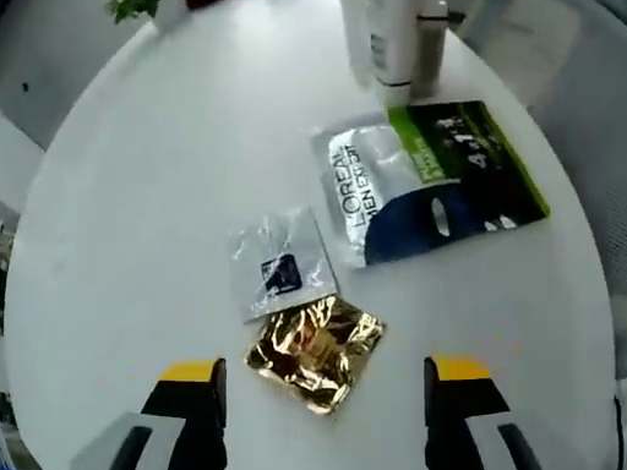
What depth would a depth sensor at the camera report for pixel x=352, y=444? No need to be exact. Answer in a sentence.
The depth of pixel x=352, y=444 is 4 in.

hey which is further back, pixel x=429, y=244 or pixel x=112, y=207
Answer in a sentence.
Of pixel x=429, y=244 and pixel x=112, y=207, the one sitting further away is pixel x=112, y=207.

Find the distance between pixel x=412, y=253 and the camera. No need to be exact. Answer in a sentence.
From the viewpoint of this photo, pixel x=412, y=253 is 6 in away.

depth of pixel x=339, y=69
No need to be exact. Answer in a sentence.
From the look of it, pixel x=339, y=69 is 9 in from the camera.

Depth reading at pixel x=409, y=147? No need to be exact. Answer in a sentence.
Pixel x=409, y=147 is at a depth of 7 in.

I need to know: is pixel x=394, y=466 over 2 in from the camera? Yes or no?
Yes.

